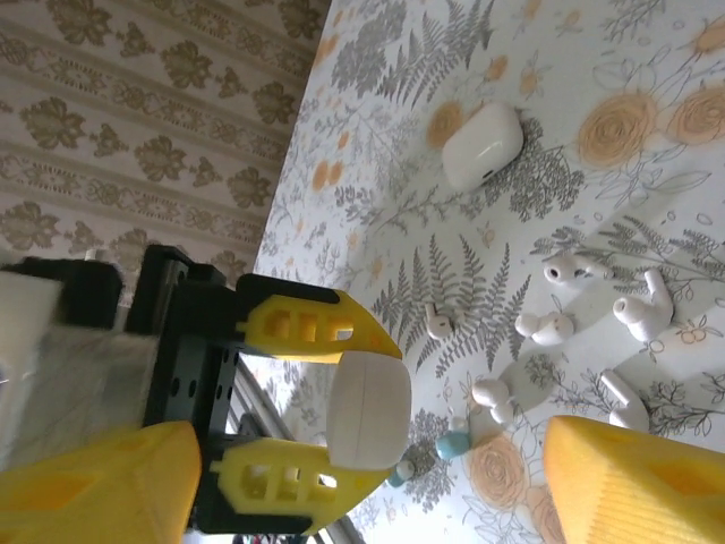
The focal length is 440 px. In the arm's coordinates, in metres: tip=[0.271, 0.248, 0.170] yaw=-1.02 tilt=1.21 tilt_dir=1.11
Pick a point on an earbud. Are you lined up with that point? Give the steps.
Earbud: pixel (438, 325)
Where the gripper would land, going straight down: (692, 462)
Offset right in the image: about -0.121 m
Offset up in the image: about 0.093 m
Image right, in the arm's axes = (cos(yaw), sin(yaw)) = (cos(-1.02), sin(-1.02)) = (0.523, -0.852)
Image up, in the arm's axes = (-sin(yaw), cos(yaw)) = (0.852, 0.523)
Move = offset right * image right + offset up * image up = -0.121 * (0.523, -0.852) + 0.093 * (0.852, 0.523) = (0.016, 0.152) m
Target = tip + move = (0.271, 0.248) + (0.016, 0.152) = (0.287, 0.400) m
Length of the move = sqrt(0.016^2 + 0.152^2) = 0.153 m
Lined up (within 0.02 m)? 0.153 >= 0.02, so no
